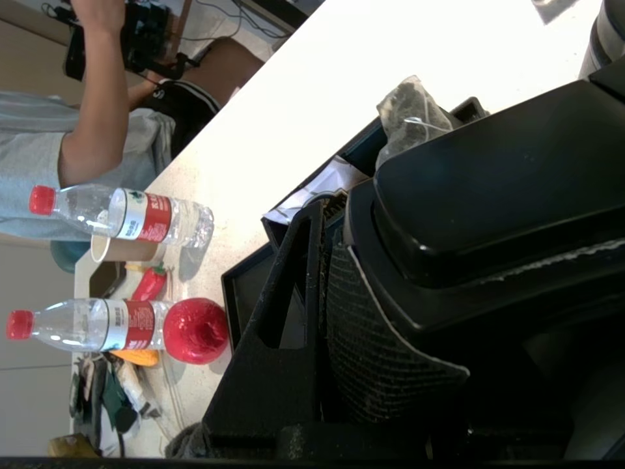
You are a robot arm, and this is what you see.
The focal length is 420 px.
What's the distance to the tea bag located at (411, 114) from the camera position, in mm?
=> around 241 mm
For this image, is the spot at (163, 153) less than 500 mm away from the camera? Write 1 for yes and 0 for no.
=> 0
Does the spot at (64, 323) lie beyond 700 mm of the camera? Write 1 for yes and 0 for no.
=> 0
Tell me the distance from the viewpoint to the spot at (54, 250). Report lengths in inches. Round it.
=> around 49 in
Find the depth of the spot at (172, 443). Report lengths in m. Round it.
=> around 0.55 m
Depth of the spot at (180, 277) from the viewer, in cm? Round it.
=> around 65 cm
